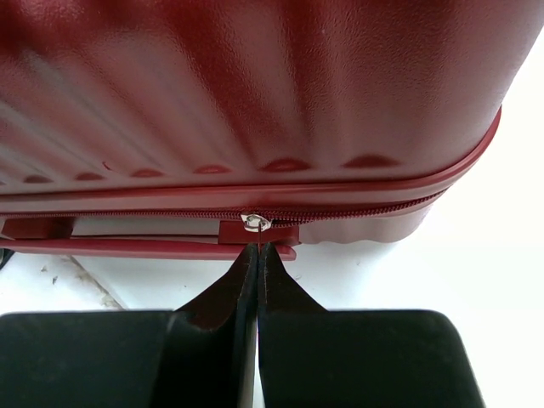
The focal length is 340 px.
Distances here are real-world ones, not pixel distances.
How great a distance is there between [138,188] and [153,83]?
0.082 m

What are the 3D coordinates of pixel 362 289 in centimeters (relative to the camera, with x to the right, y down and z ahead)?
(6.8, 6.4, 24.8)

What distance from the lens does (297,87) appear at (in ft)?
0.345

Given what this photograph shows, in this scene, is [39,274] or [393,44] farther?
[39,274]

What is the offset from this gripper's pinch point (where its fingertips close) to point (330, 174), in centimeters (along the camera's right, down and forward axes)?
(3.2, -3.2, 0.1)

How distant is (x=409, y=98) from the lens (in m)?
0.106

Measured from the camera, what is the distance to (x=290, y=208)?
0.170m

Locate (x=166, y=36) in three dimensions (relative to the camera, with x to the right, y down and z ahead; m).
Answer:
(-0.029, -0.046, 0.092)

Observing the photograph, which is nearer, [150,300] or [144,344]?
[144,344]

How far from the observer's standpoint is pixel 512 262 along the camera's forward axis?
23.2 centimetres

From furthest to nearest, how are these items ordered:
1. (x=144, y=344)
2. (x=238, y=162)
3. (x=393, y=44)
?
(x=238, y=162) > (x=393, y=44) > (x=144, y=344)

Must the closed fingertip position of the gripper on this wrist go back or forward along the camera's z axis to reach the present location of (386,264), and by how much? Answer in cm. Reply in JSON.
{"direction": "forward", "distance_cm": 10.1}

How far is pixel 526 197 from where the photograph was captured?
0.806ft

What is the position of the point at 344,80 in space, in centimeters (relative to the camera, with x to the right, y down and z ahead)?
(2.2, -3.7, 10.1)

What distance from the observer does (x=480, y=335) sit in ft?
0.721

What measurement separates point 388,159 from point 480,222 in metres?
0.158

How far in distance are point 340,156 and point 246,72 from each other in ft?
0.179

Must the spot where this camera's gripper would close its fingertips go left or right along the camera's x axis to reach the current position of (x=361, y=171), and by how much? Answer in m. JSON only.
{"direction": "right", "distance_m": 0.045}

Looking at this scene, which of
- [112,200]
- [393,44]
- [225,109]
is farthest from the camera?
[112,200]

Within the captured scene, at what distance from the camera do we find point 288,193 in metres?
0.160

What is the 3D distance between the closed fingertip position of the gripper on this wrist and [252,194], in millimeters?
28

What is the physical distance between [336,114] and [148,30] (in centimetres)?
6.3

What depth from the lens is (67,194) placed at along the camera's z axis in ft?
0.622

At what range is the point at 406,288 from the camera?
24.1cm

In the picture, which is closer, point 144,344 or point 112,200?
point 144,344

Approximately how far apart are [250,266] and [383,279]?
0.166m

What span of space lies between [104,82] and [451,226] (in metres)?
0.243
